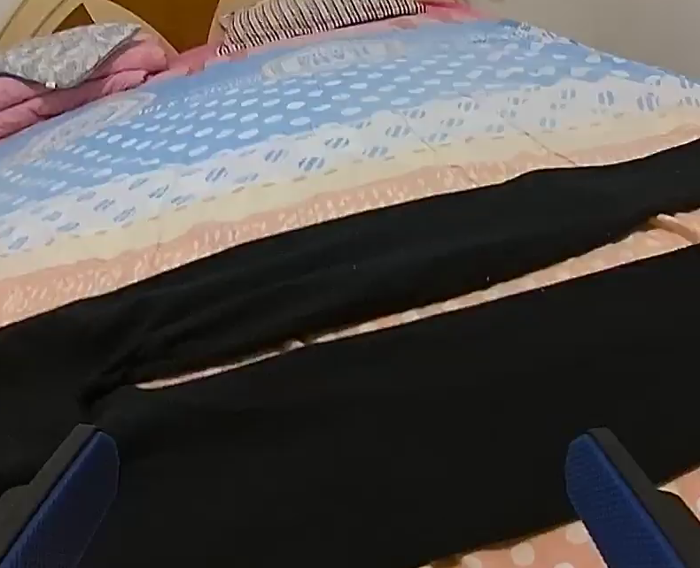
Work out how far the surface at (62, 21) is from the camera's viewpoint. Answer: 1621 millimetres
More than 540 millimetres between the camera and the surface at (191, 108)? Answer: Yes
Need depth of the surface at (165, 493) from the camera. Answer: 252 millimetres
